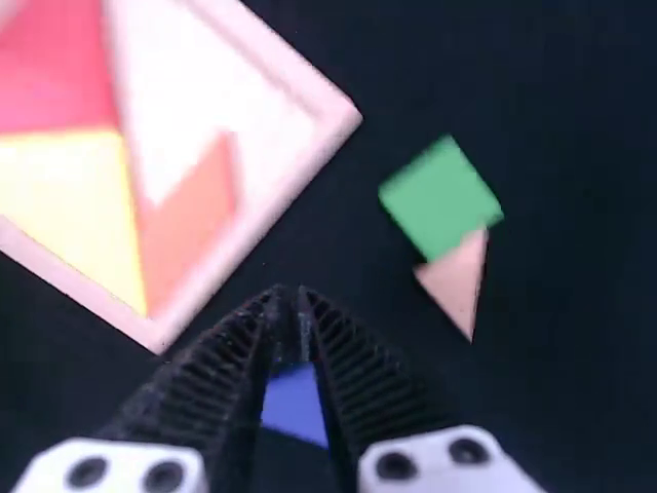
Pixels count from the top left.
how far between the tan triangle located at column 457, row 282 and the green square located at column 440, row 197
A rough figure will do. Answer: 4cm.
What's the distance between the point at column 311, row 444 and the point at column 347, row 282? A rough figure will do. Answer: 7cm.
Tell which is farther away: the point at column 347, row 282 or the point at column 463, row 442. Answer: The point at column 347, row 282.
